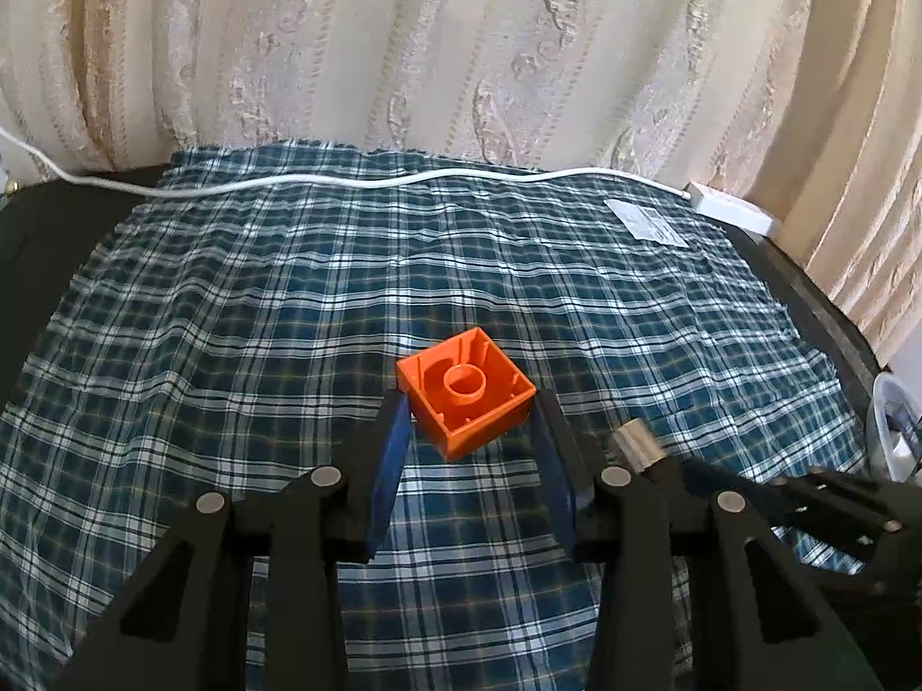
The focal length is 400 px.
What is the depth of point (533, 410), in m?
0.12
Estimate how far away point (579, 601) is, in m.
0.12
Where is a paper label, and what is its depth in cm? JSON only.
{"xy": [652, 222], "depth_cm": 39.7}
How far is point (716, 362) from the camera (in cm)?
24.7
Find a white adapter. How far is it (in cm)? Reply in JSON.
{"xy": [732, 206], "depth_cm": 45.5}
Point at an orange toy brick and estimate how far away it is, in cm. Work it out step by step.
Position in the image: (467, 392)
Endpoints: (440, 342), (495, 438)
Span in pixels = sqrt((495 - 440)^2 + (438 - 342)^2) = 111 px
Actual span ≈ 3.5 cm
Distance from the camera = focal length * actual span / span in pixels = 400 * 3.5 / 111 = 12.6 cm
